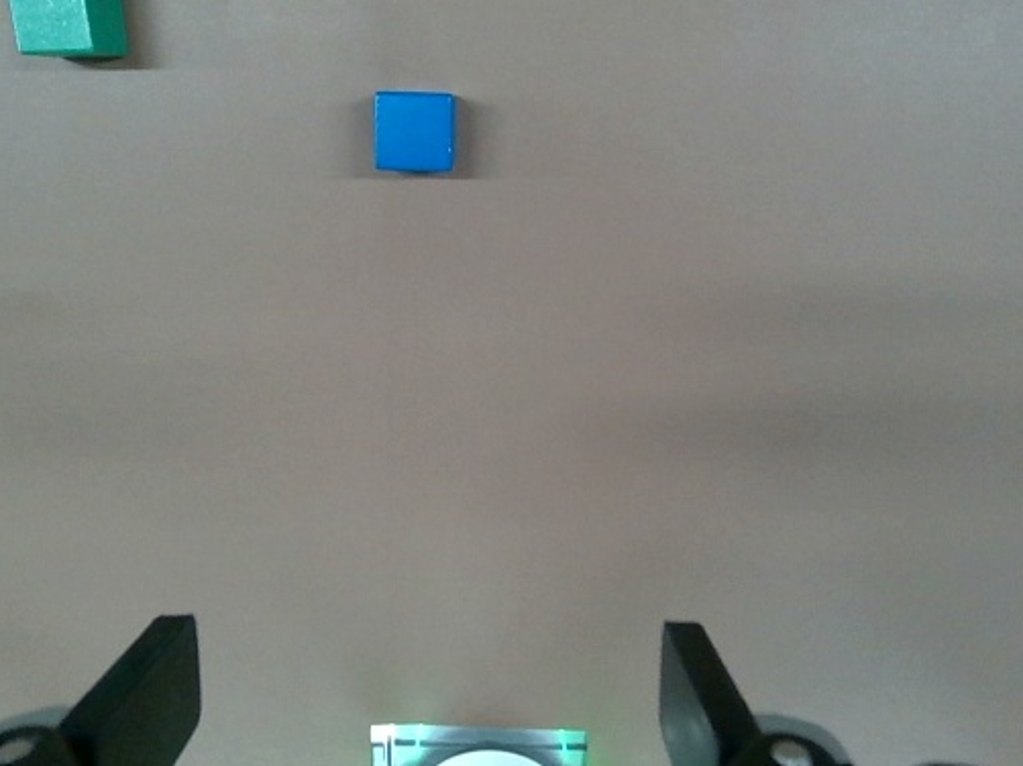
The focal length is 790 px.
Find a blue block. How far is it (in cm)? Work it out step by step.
Position in the image: (414, 123)
Endpoints: (375, 131), (455, 131)
Span in pixels = 455 - 375 = 80 px
True span ≈ 5.2 cm
Depth = focal length · true span / span in pixels = 790 · 5.2 / 80 = 51.4 cm
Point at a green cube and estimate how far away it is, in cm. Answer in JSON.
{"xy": [66, 11], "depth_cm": 48.9}
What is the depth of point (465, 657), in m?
0.690
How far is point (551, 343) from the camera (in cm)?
60.2
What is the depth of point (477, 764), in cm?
69.2
